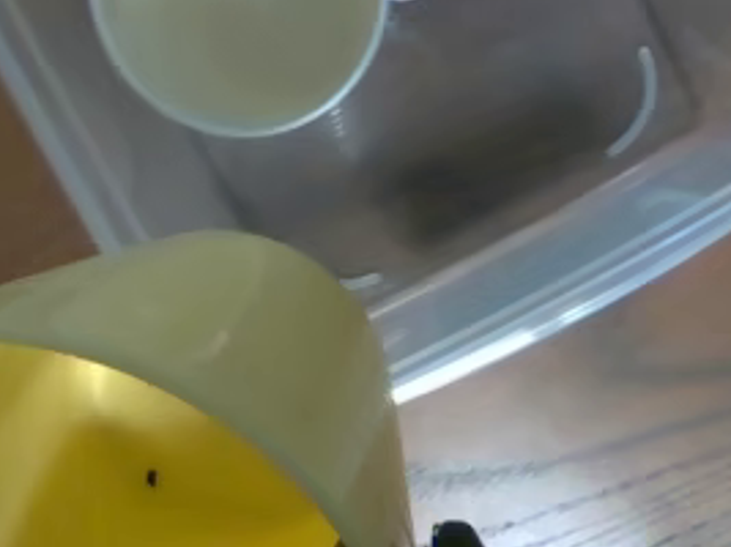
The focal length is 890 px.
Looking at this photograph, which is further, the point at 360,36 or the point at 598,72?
the point at 598,72

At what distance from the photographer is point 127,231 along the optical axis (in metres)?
0.226

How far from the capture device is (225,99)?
22.6cm

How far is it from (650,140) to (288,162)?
12.6cm

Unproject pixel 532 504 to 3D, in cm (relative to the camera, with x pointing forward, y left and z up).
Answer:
(31.9, -6.0, -8.3)

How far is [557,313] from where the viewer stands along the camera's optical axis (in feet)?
0.706

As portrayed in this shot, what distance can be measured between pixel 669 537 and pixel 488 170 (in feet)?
0.480

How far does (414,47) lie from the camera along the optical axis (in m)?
0.306

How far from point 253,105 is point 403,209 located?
9.8 cm

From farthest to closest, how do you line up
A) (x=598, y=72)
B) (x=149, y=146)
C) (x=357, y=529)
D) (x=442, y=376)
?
(x=598, y=72) → (x=149, y=146) → (x=442, y=376) → (x=357, y=529)

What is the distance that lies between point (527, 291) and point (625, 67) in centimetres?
10.6

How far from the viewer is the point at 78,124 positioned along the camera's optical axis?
226mm

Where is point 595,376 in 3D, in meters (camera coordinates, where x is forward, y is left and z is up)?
(0.313, -0.081, -0.036)

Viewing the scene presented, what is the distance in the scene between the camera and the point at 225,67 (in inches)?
8.93

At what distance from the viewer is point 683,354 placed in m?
0.310

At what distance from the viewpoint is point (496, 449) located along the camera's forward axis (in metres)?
0.318

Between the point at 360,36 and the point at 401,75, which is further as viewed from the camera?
the point at 401,75

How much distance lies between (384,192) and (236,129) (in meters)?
0.096

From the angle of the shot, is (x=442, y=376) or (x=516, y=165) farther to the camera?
(x=516, y=165)

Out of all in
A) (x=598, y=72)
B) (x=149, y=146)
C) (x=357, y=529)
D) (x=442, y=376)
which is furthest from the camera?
(x=598, y=72)

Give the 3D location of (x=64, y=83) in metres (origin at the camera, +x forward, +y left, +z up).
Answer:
(0.228, 0.077, 0.049)

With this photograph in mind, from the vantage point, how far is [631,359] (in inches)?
12.28

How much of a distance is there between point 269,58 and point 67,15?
2.84 inches
